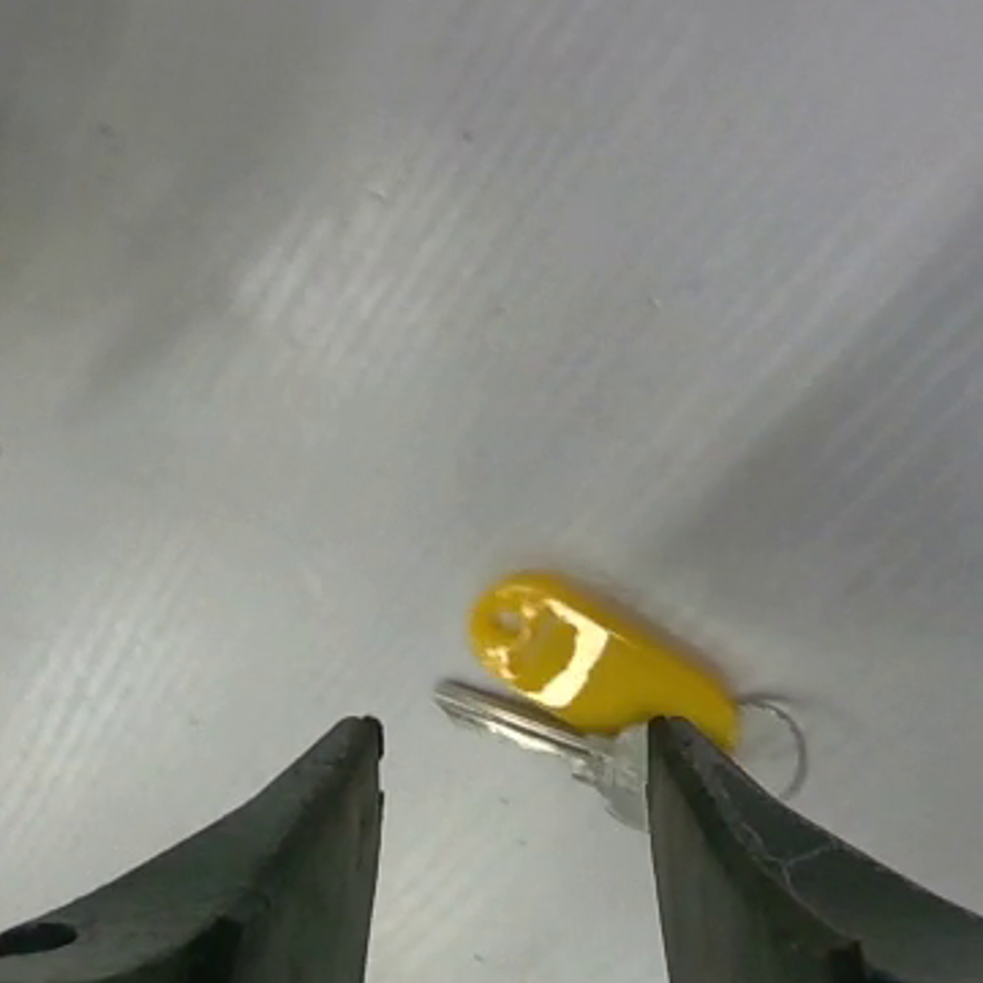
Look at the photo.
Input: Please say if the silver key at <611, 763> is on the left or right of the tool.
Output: Right for the silver key at <611, 763>.
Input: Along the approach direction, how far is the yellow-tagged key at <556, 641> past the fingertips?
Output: 2.6 cm along the approach axis.
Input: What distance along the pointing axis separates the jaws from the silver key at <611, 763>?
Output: Approximately 1.5 cm.
